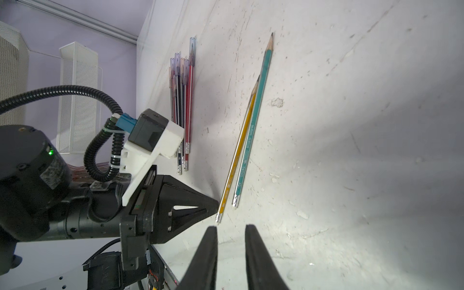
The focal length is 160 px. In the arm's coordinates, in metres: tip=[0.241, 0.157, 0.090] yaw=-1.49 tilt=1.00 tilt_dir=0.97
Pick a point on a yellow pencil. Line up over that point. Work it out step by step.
Yellow pencil: at (238, 151)
Going straight down, the gripper lands at: (297, 208)
Gap right in the image: about -0.072 m
Gap up in the image: about 0.050 m
Image right, in the arm's axes = (cos(yaw), sin(yaw)) = (cos(-1.49), sin(-1.49)) = (0.081, -0.997)
Image up, in the arm's axes = (-sin(yaw), cos(yaw)) = (0.997, 0.081)
Move = gap right * image right + gap up * image up = -0.072 * (0.081, -0.997) + 0.050 * (0.997, 0.081) = (0.044, 0.076) m
Goal = tip + move = (0.241, 0.157) + (0.044, 0.076) = (0.285, 0.233) m
Distance to move = sqrt(0.044^2 + 0.076^2) = 0.088 m
Lined up before moving (within 0.02 m)? 0.088 >= 0.02, so no
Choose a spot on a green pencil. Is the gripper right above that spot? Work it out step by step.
Green pencil: at (253, 125)
Going straight down, the gripper lands at: (297, 208)
Gap right in the image: about -0.045 m
Gap up in the image: about 0.075 m
Image right, in the arm's axes = (cos(yaw), sin(yaw)) = (cos(-1.49), sin(-1.49)) = (0.081, -0.997)
Image up, in the arm's axes = (-sin(yaw), cos(yaw)) = (0.997, 0.081)
Move = gap right * image right + gap up * image up = -0.045 * (0.081, -0.997) + 0.075 * (0.997, 0.081) = (0.071, 0.051) m
Goal = tip + move = (0.241, 0.157) + (0.071, 0.051) = (0.312, 0.208) m
Distance to move = sqrt(0.071^2 + 0.051^2) = 0.087 m
Lined up (within 0.02 m)? 0.087 >= 0.02, so no
